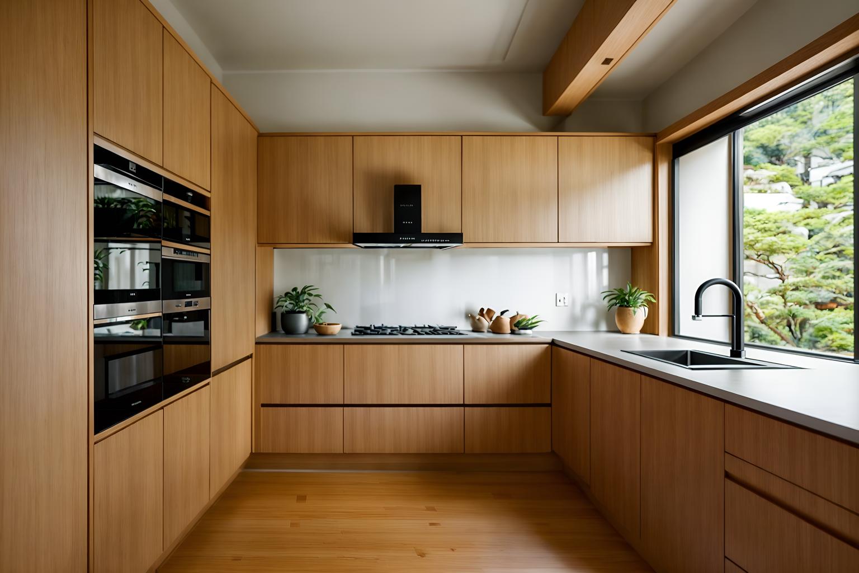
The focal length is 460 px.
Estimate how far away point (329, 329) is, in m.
3.115
